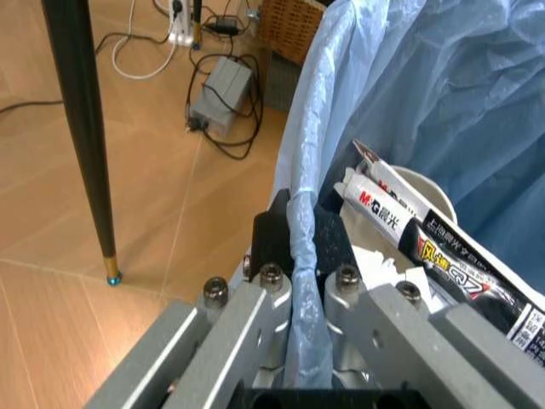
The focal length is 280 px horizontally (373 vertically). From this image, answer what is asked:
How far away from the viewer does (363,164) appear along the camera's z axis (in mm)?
190

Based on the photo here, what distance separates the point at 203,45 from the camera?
1.139 metres

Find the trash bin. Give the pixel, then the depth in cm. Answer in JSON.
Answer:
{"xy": [425, 112], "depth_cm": 19.2}

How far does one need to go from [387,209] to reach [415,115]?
63mm

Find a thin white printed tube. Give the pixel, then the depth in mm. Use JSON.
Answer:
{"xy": [387, 214], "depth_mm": 169}

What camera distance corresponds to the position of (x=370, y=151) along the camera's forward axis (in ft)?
0.620

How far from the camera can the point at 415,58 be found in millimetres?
171

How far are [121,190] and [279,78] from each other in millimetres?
588

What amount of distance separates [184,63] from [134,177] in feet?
1.433

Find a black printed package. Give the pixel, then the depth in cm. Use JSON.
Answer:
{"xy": [476, 273], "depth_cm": 13.7}

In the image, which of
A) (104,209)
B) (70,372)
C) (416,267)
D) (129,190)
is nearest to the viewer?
(416,267)

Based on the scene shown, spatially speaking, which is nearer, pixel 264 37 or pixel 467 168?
pixel 467 168

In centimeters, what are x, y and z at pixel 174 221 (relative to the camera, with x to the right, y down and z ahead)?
(-27.7, 3.2, 79.3)

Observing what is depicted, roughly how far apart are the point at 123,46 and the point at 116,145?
0.377 metres

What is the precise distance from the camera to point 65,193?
0.763 metres

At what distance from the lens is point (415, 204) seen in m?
0.158

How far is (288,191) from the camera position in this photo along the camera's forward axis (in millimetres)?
124

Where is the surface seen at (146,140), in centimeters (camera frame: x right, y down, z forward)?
(-40.0, -16.0, 89.1)

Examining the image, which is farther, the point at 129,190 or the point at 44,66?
the point at 44,66

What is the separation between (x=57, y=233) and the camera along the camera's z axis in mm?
714
